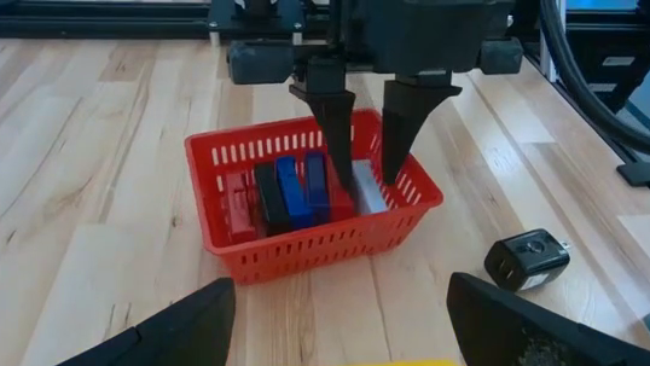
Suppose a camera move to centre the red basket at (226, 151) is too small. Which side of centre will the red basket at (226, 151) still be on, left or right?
Left.
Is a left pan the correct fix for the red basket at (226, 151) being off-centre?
Yes.
